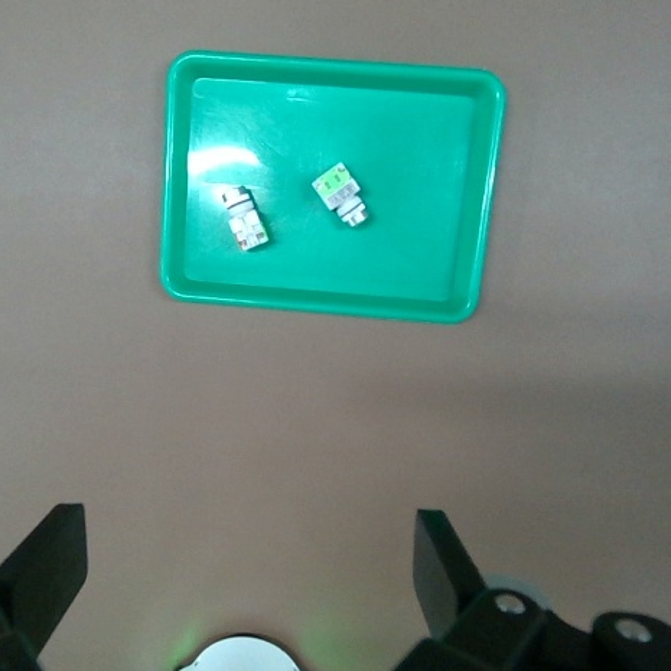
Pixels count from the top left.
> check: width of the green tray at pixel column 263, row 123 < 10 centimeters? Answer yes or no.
no
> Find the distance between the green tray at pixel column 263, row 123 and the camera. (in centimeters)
The depth is 58.4 centimeters.
